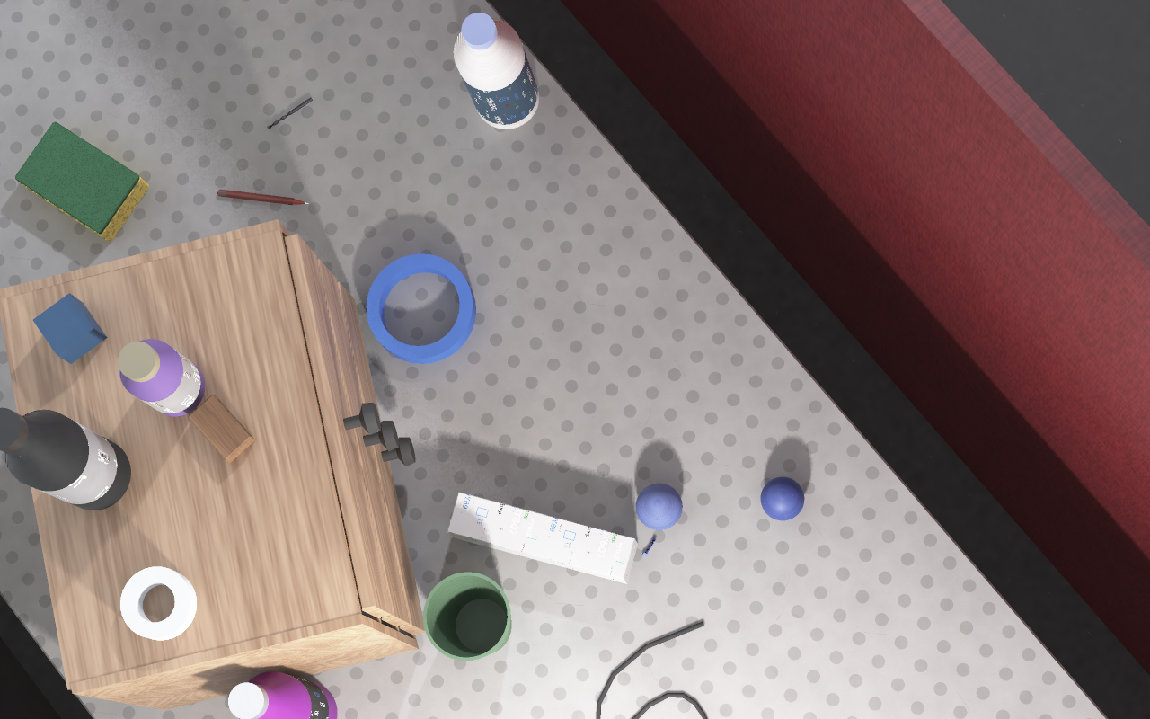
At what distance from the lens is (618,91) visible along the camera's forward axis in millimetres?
2878

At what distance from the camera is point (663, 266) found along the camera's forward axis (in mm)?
2195

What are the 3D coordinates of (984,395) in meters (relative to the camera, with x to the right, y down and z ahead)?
(0.412, 0.037, 2.354)

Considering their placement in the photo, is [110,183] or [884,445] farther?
[884,445]

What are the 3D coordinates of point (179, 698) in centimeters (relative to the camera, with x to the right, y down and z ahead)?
(-35.5, 30.4, 209.8)

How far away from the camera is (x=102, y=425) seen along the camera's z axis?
1.932 metres

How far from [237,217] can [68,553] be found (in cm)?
45.2

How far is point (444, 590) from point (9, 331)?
439 millimetres

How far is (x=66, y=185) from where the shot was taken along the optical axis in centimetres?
222.7

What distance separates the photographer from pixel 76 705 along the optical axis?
279.6 cm

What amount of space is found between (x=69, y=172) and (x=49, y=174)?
1.9 cm

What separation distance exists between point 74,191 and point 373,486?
1.466ft

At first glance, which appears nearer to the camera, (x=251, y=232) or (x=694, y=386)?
(x=251, y=232)

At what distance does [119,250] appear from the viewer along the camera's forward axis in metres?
2.251

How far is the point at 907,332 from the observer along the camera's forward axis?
2467 millimetres

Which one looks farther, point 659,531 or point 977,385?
point 977,385

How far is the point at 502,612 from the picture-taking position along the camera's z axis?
2142 millimetres

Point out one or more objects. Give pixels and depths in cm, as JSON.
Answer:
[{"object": "bottle", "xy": [161, 377], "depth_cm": 183.5}]
